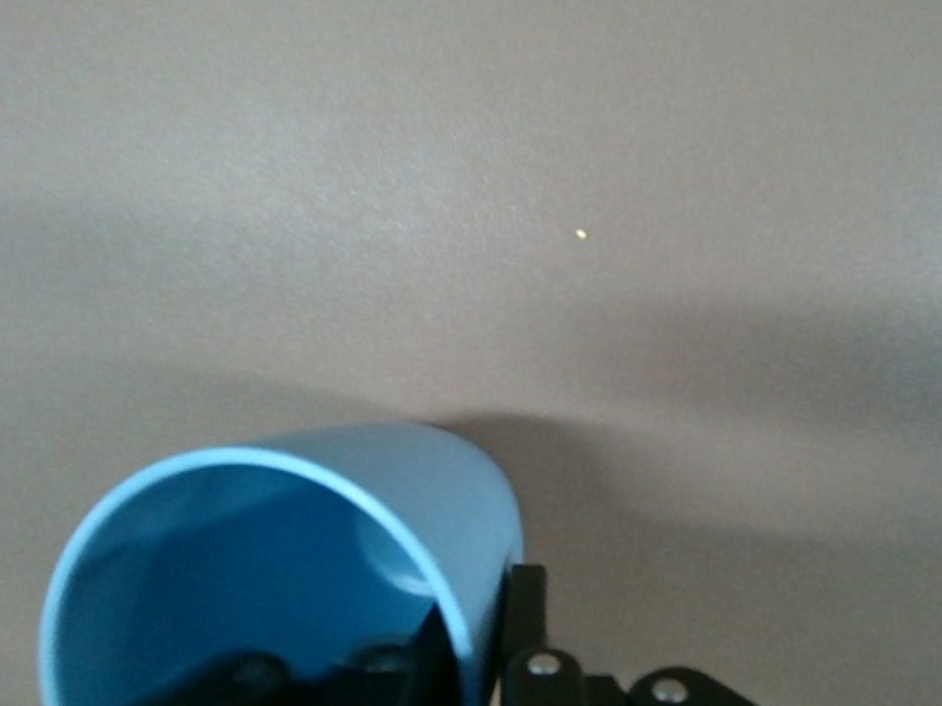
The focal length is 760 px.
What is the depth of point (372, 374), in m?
0.226
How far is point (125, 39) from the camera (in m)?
0.223
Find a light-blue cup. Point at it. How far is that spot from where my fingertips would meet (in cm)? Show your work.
Where the fingertips would meet: at (493, 639), depth ≈ 16.4 cm
Light-blue cup: at (308, 549), depth ≈ 20.0 cm
Forward = object depth - fingertip depth = 20.0 - 16.4 = 3.6 cm
Right of the fingertips ≈ -5.2 cm
Down from the fingertips ≈ -1.0 cm
Total distance = sqrt(forward^2 + right^2 + down^2) = sqrt(3.6^2 + (-5.2)^2 + (-1.0)^2) = 6.4 cm
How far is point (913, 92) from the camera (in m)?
0.204
